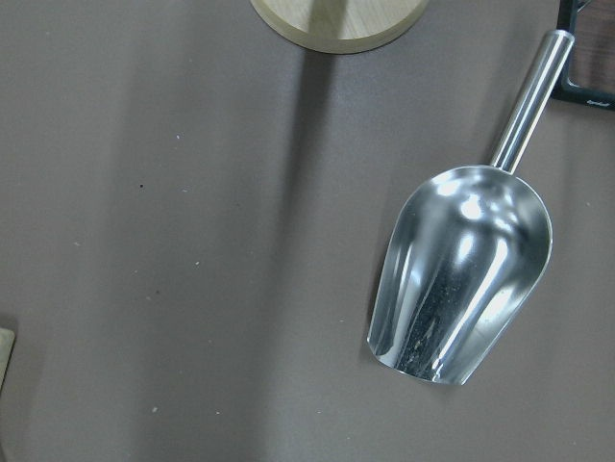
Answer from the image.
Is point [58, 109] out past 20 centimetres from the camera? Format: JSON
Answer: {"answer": true}
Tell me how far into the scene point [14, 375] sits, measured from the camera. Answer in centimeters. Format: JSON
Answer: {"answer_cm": 30.8}
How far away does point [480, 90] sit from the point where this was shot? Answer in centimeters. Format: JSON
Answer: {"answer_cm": 33.3}
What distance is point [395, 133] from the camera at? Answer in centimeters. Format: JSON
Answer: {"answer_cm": 32.8}
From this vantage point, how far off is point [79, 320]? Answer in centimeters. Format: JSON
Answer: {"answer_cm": 31.2}
